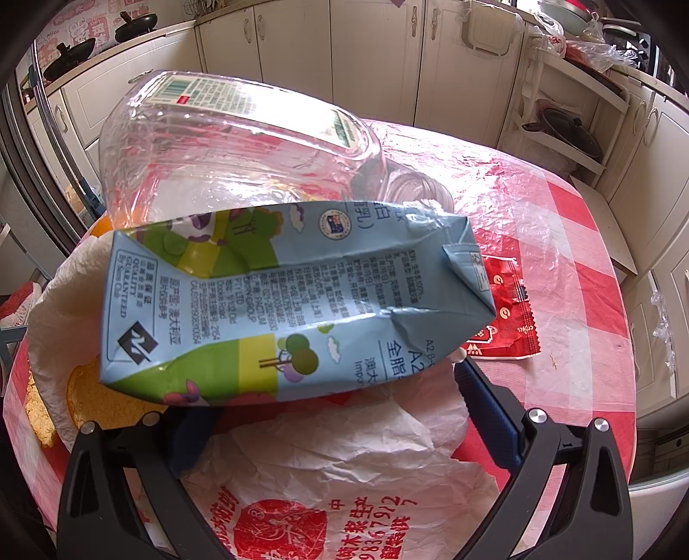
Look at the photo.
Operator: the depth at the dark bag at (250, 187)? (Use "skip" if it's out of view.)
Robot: skip
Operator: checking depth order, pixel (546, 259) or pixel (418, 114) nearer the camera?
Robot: pixel (546, 259)
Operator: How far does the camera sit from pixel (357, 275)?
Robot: 8.0 centimetres
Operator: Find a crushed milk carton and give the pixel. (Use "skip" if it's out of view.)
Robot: (283, 297)
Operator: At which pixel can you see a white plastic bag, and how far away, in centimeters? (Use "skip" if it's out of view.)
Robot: (344, 465), 7.1 centimetres
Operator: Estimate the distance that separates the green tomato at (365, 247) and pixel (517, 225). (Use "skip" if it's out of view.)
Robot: skip
